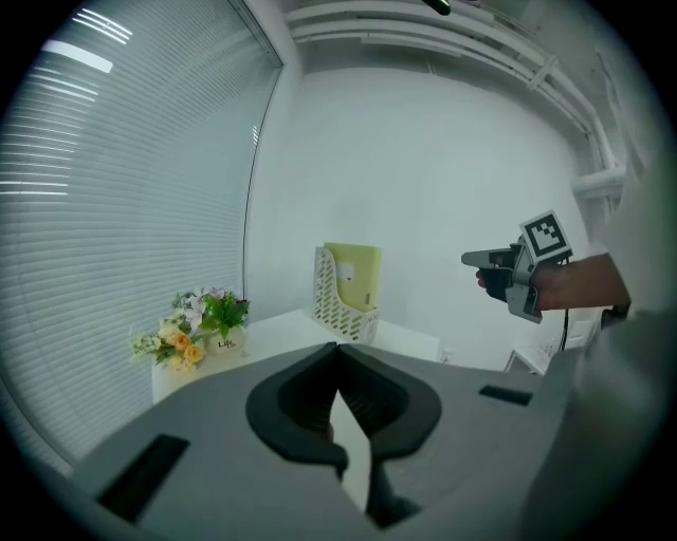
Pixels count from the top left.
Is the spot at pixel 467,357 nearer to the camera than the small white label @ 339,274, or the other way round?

The small white label @ 339,274.

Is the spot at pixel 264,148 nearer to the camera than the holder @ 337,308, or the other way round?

The holder @ 337,308.

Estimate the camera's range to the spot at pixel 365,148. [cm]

About 96 centimeters.

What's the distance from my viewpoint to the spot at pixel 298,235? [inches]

About 43 inches.

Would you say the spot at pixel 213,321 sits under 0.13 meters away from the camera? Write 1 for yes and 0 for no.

0

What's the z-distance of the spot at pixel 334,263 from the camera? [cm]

About 58 centimeters.

